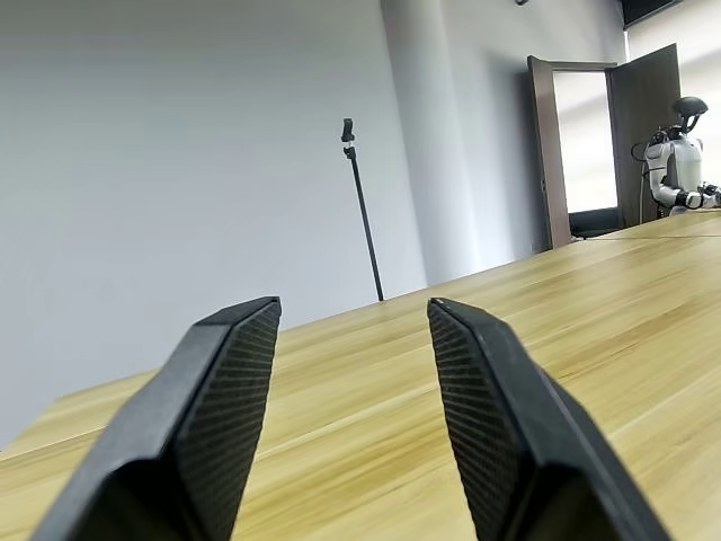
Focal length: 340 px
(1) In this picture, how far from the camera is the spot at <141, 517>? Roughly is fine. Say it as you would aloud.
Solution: five centimetres
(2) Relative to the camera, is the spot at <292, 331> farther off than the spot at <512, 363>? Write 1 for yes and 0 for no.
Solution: 1
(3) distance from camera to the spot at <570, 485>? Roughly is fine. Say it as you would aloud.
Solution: five centimetres
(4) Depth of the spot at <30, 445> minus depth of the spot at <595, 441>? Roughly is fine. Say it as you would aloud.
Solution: fifty-two centimetres
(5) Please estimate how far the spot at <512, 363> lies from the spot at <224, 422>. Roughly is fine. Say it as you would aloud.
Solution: five centimetres
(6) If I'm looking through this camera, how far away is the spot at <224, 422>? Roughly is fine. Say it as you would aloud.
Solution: six centimetres
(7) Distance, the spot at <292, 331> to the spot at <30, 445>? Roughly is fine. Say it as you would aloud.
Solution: fifty-four centimetres
